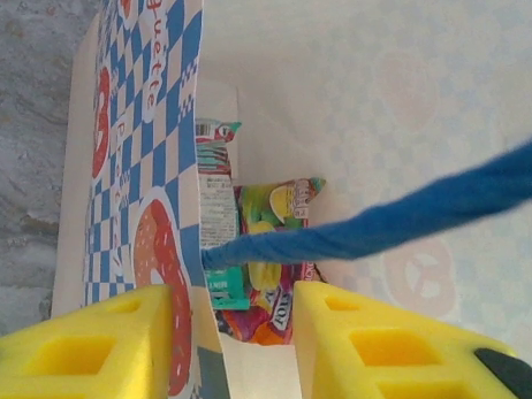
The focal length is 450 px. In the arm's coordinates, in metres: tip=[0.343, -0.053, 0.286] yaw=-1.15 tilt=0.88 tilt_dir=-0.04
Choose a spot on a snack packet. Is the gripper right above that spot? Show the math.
Snack packet: at (273, 207)
Where the gripper would land: (53, 291)
Error right in the image ≈ 0.132 m
Error up in the image ≈ 0.057 m
Image right, in the arm's axes = (cos(yaw), sin(yaw)) = (cos(-1.15), sin(-1.15)) = (0.408, -0.913)
Image up, in the arm's axes = (-sin(yaw), cos(yaw)) = (0.913, 0.408)
Move = error right × image right + error up × image up = 0.132 × (0.408, -0.913) + 0.057 × (0.913, 0.408) = (0.106, -0.097) m
Target = tip + move = (0.343, -0.053) + (0.106, -0.097) = (0.449, -0.150) m
Distance to move = √(0.106² + (-0.097)²) = 0.144 m
Lined up (within 0.02 m)? 0.144 ≥ 0.02, so no
